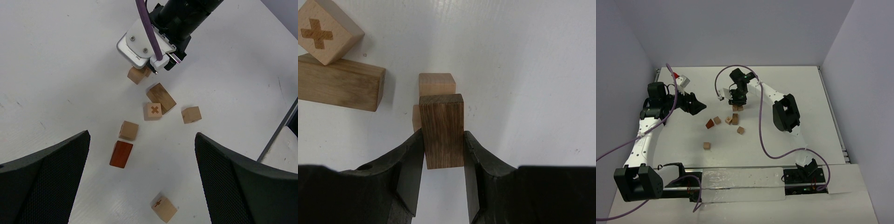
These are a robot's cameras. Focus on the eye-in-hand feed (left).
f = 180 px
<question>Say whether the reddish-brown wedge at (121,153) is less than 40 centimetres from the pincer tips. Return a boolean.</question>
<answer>true</answer>
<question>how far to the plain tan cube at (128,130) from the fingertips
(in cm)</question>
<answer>around 19.9 centimetres</answer>
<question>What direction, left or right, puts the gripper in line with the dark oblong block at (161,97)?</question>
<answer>right</answer>
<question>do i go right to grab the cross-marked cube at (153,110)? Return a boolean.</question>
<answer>true</answer>
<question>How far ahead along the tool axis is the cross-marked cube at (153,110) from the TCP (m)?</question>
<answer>around 0.158 metres</answer>
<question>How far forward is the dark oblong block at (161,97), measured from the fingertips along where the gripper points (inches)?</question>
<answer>around 7.4 inches</answer>
